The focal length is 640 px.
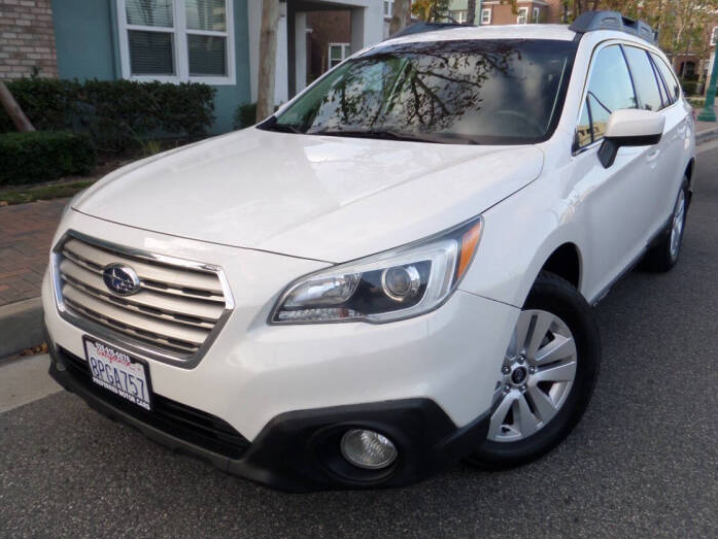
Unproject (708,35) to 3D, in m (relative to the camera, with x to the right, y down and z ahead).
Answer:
(25.02, -16.75, 45.23)

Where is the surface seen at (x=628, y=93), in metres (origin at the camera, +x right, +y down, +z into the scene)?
(1.55, -1.01, 3.64)

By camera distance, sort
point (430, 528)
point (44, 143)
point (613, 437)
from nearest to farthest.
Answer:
1. point (430, 528)
2. point (613, 437)
3. point (44, 143)

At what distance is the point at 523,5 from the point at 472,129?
2242 inches

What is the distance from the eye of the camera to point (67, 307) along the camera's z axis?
92.6 inches

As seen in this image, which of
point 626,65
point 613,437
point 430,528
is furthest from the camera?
point 626,65

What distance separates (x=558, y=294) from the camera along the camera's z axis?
2386 millimetres

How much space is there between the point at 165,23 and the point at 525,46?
8.57 meters

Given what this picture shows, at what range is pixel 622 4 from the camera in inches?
744

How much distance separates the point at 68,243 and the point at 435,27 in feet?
8.72

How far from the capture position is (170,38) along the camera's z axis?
1043 cm

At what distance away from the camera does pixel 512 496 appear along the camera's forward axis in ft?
7.82

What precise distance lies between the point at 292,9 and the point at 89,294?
13.7 meters

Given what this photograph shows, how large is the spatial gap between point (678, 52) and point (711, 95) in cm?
2542

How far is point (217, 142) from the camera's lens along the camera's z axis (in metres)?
3.26

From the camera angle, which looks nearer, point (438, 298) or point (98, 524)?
point (438, 298)

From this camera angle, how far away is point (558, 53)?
3.11 m

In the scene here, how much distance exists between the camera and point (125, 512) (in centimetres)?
232

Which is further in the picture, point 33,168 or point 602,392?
point 33,168

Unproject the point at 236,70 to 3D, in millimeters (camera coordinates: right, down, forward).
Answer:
(-2191, -3558, 11446)

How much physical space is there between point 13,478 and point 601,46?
11.0 feet

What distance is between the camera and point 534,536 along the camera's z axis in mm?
2190

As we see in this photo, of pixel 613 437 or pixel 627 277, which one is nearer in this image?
pixel 613 437
